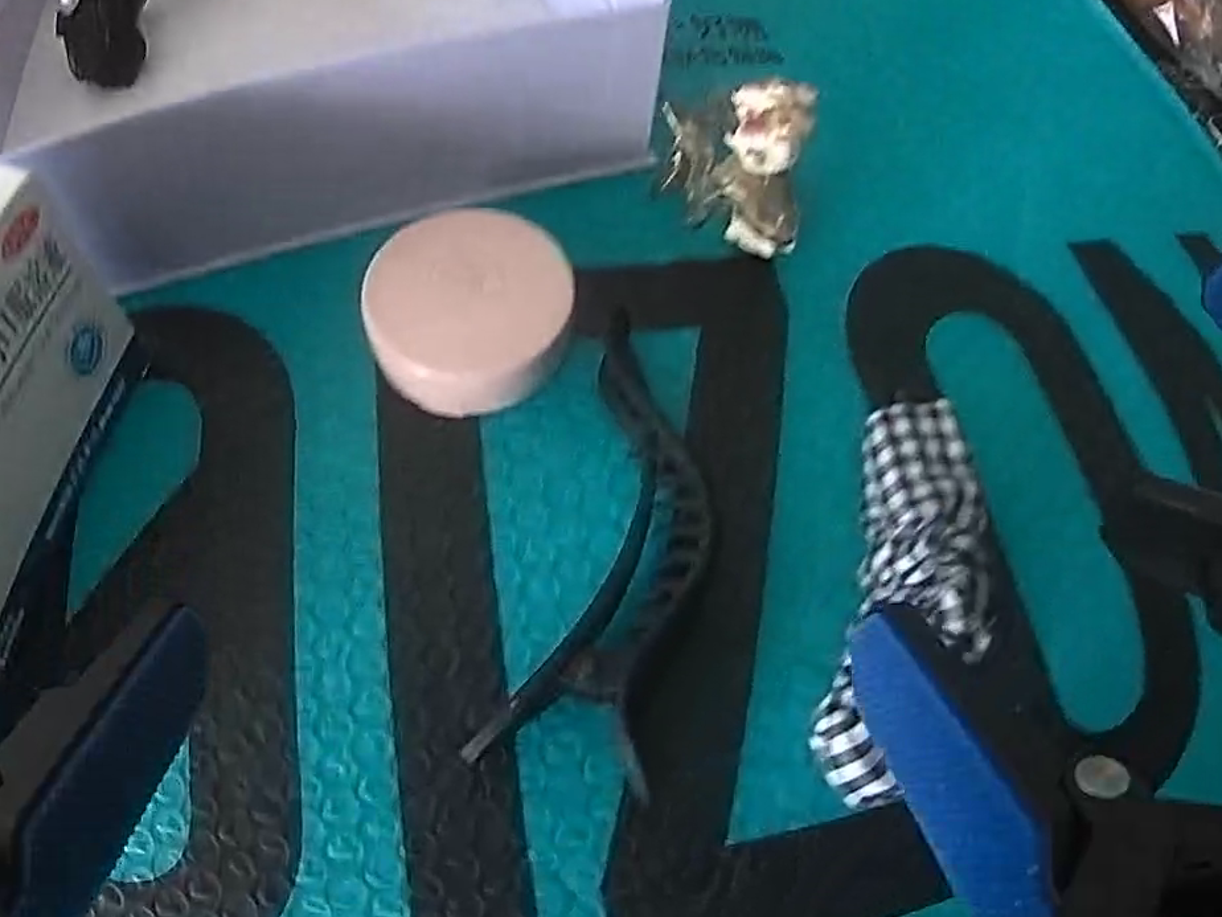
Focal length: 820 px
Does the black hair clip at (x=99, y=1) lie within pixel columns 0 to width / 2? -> yes
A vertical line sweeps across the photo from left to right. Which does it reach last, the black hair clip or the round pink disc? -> the round pink disc
